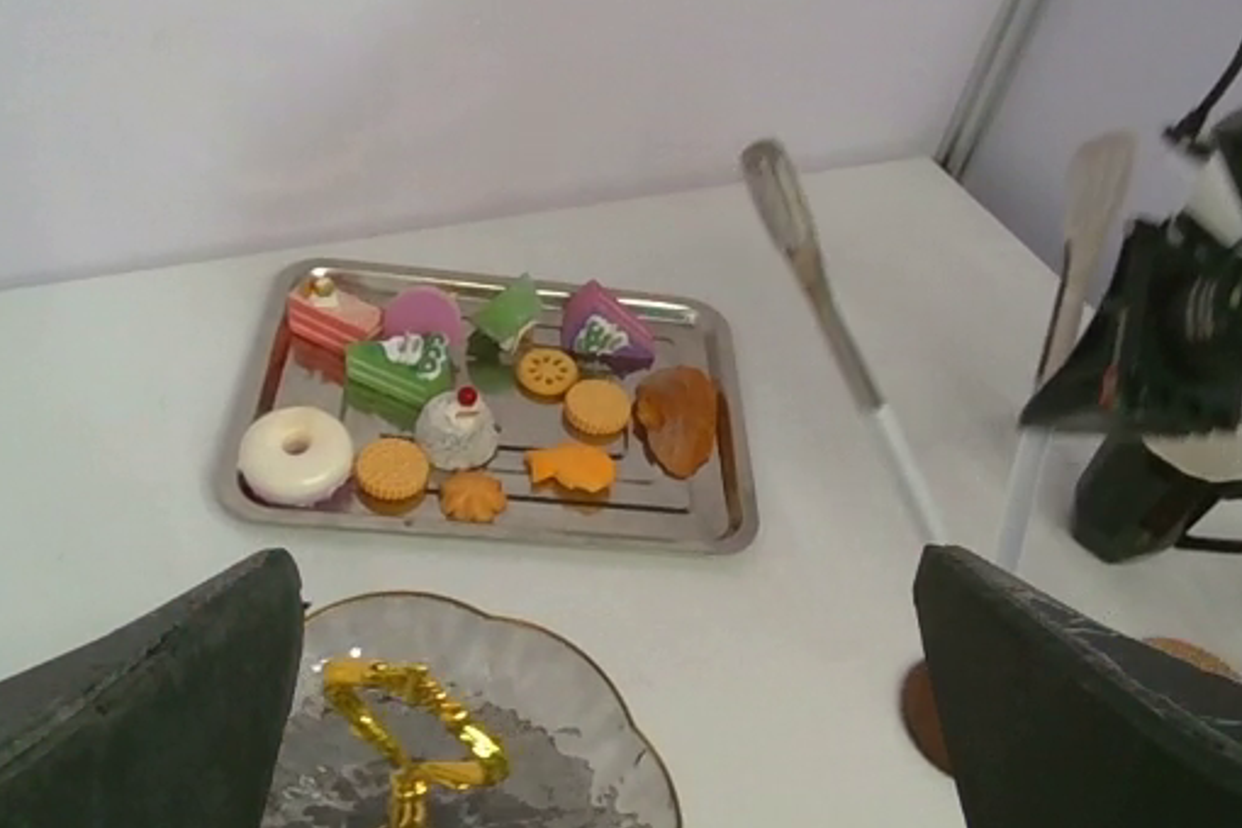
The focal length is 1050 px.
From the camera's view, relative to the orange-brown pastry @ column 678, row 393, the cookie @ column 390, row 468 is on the left.
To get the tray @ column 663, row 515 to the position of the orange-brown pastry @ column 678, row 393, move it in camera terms 0 in to the right, 3 in up and 2 in forward.
